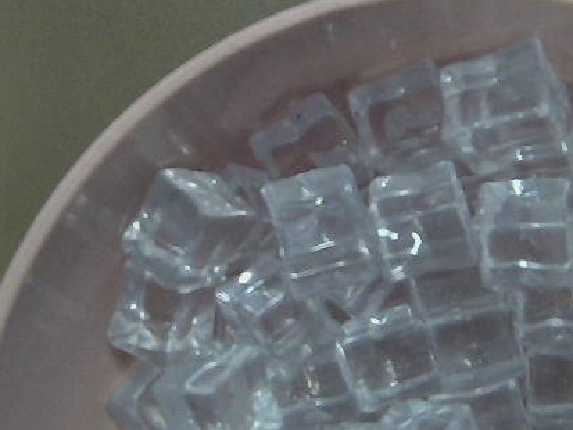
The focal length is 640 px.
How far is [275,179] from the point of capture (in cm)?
16.9

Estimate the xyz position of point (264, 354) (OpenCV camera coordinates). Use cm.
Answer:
(-0.6, 3.6, 16.8)

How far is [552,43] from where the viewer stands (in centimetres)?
14.5

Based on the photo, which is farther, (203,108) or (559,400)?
(559,400)

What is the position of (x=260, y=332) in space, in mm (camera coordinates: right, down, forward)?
(-7, 30, 167)

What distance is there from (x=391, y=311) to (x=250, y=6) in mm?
120

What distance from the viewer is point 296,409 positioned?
16.9 cm

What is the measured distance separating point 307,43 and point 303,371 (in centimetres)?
8.3

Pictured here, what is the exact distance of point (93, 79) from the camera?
222 mm

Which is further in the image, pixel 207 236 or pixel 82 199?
pixel 207 236

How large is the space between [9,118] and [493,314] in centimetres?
17.0

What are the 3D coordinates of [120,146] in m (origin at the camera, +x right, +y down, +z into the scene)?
(-0.035, -0.014, 0.133)

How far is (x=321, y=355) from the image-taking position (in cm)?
16.9

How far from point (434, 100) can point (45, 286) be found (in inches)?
3.98

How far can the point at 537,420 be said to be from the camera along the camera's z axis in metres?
0.17

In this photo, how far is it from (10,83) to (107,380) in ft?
0.37

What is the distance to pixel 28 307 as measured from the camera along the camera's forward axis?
0.443 feet

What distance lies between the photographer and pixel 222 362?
165 mm

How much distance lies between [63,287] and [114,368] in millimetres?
37

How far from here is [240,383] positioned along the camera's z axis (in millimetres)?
165

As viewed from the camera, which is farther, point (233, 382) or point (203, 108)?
point (233, 382)
